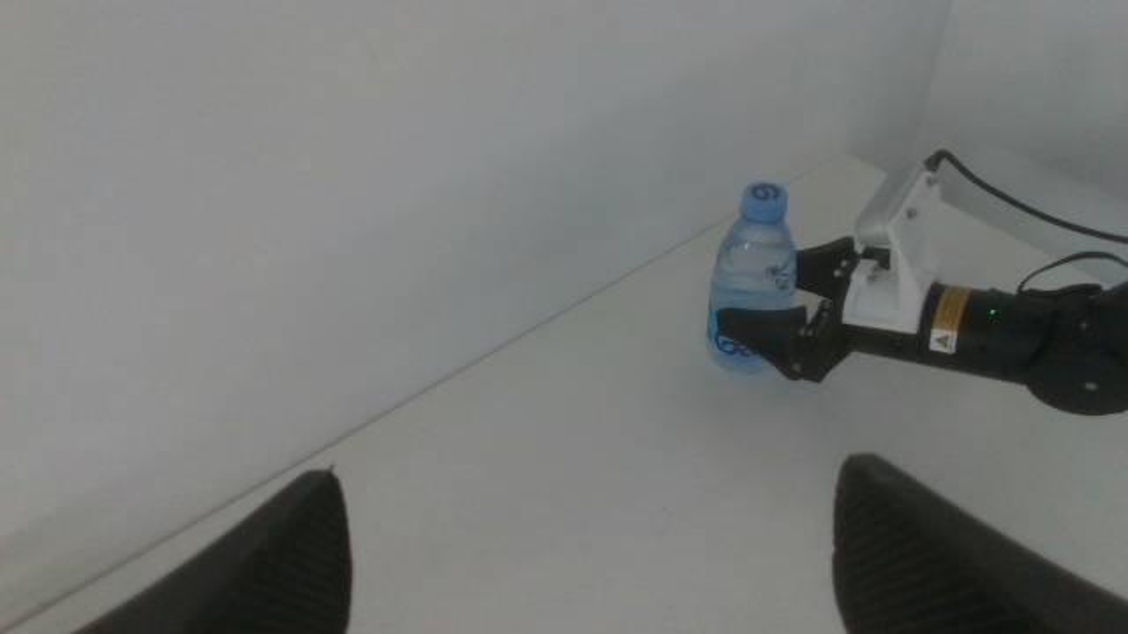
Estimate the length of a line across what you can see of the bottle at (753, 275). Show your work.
Real size ≈ 14.9 cm
Opposite edges: (745, 372), (762, 181)
Apparent size = √((762 − 745)² + (372 − 181)²) = 192 px
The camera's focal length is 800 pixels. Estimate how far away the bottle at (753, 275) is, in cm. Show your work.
Depth = focal length × real size / apparent size = 800 × 14.9 / 192 = 62.1 cm
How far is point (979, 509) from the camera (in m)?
0.56
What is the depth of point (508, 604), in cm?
56.9
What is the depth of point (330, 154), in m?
0.52
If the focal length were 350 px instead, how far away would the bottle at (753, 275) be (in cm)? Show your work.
Depth = focal length × real size / apparent size = 350 × 14.9 / 192 = 27.2 cm
